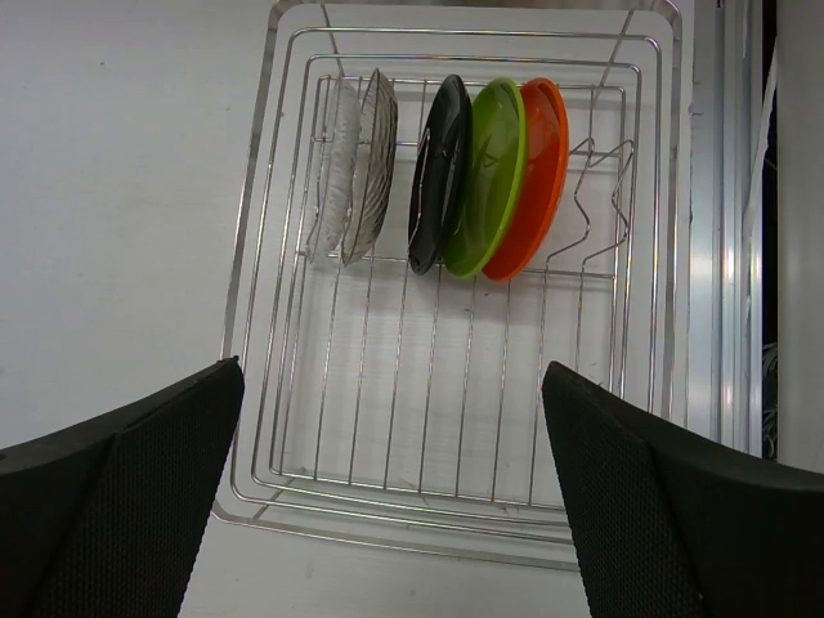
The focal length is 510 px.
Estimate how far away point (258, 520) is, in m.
0.451
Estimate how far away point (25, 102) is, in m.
0.525
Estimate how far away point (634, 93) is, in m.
0.458
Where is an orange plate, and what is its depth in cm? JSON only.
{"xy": [547, 128], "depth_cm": 32.6}
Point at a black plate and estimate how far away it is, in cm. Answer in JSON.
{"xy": [444, 153], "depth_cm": 34.5}
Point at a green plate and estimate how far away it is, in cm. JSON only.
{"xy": [498, 115], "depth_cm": 35.2}
